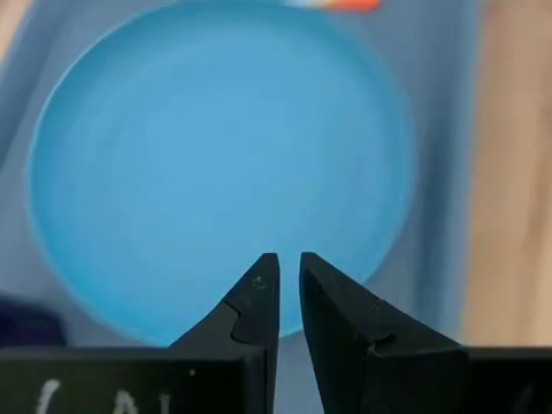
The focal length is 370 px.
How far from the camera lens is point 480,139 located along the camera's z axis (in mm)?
274

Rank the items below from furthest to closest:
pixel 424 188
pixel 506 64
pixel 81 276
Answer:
pixel 506 64
pixel 424 188
pixel 81 276

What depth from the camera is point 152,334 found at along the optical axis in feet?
0.71

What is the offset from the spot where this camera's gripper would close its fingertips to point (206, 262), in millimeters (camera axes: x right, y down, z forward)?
(-50, 17, 135)

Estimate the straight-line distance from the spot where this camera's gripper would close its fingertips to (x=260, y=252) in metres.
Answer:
0.14

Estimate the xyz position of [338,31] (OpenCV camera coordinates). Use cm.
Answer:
(4.6, -13.0, 28.0)

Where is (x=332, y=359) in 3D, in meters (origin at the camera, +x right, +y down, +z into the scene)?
(0.011, 0.031, 0.076)

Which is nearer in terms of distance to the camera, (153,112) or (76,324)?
(76,324)

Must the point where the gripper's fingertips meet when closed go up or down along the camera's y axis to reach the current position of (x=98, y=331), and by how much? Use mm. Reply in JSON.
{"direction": "down", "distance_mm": 61}

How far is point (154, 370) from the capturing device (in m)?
0.03

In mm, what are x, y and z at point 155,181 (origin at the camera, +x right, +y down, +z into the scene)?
(-87, -19, 265)

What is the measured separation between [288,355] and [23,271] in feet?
0.62

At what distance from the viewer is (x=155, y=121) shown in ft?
0.91

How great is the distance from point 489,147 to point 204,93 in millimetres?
211

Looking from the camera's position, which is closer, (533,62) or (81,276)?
(81,276)

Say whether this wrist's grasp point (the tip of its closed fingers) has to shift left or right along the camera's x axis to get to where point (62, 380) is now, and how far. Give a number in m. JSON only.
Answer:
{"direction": "left", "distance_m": 0.024}

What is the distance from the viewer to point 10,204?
10.39 inches

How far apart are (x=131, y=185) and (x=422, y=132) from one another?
213mm

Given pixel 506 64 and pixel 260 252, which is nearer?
pixel 260 252

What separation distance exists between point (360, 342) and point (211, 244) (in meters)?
0.20

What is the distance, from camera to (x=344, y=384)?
0.228ft

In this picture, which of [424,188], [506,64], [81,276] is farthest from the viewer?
[506,64]

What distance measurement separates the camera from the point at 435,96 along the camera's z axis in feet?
0.92

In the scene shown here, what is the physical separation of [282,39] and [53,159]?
0.611 ft

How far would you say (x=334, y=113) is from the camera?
10.90 inches

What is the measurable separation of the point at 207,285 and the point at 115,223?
0.08m

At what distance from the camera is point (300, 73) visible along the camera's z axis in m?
0.28
